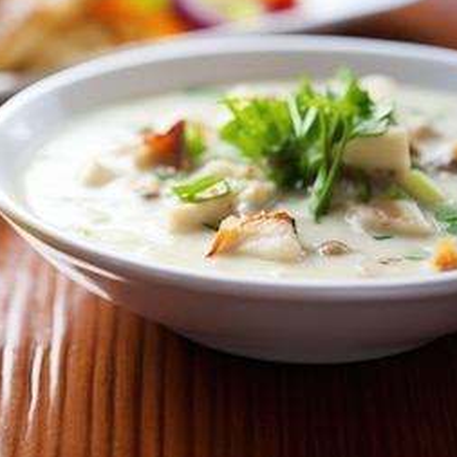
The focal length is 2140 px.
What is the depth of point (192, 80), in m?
0.728
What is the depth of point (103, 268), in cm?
55.2
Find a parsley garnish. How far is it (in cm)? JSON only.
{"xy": [306, 132], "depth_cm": 61.9}
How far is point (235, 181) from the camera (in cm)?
62.1
